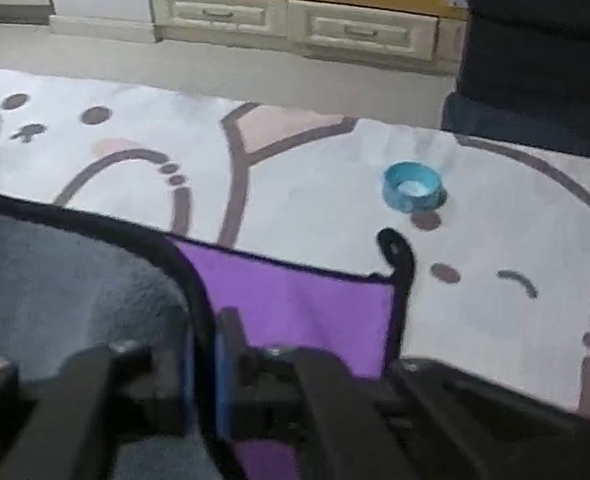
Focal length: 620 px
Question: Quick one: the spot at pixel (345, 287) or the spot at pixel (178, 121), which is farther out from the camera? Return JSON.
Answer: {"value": "spot at pixel (178, 121)"}

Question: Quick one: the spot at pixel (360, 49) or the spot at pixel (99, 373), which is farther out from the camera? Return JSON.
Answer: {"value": "spot at pixel (360, 49)"}

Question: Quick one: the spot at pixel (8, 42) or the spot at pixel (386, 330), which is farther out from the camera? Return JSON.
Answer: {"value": "spot at pixel (8, 42)"}

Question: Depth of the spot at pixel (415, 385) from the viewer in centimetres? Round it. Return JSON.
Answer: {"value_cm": 9}

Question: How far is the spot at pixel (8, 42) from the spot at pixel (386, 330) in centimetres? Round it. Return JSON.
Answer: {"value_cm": 234}

